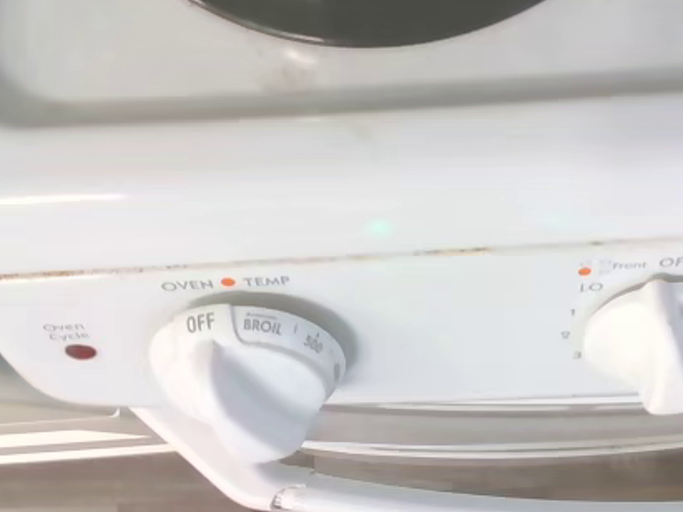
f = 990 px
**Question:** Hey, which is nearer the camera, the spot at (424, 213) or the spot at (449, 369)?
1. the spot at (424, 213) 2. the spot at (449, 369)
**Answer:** 1

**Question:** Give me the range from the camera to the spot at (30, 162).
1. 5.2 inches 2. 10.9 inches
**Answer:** 2

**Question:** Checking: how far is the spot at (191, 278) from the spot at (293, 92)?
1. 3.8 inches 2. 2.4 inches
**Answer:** 2

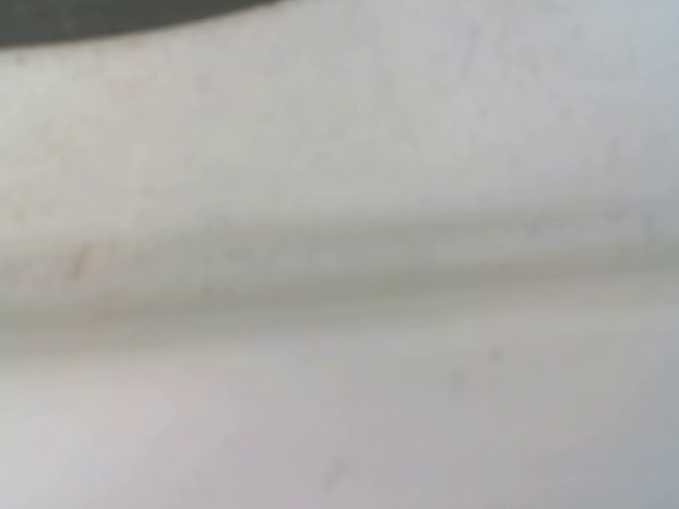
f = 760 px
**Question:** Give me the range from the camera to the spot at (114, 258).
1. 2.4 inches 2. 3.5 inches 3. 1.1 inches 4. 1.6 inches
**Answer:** 1

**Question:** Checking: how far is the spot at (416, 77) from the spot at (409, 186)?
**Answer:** 0.4 inches

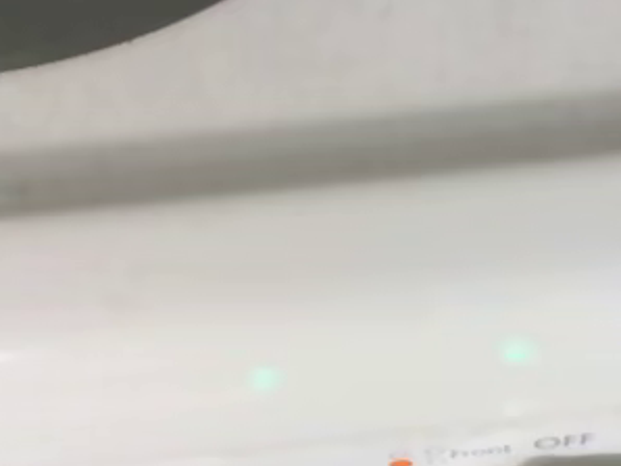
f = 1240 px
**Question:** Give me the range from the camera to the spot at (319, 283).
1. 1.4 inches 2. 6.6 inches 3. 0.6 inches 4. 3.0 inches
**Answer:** 2

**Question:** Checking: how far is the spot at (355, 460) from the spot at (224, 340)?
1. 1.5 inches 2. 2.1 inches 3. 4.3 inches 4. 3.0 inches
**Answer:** 1

